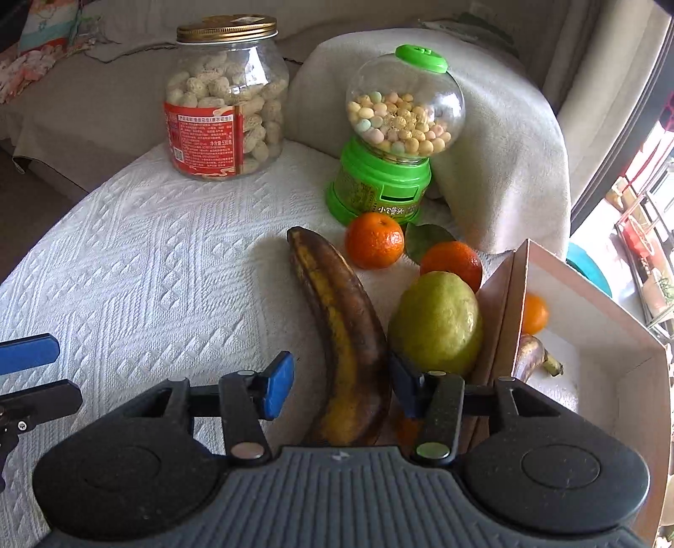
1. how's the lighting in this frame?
Dim indoors, with bright light from the right
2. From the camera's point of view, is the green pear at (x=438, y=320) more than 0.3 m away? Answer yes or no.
no
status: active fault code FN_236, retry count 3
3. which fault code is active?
The active fault code is FN_236.
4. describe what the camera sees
A black gripper with blue tips is over a white textured cloth holding fruit, a jar of peanuts, a green-topped candy dispenser and an open box.
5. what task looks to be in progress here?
Probably picking up or sorting fruit
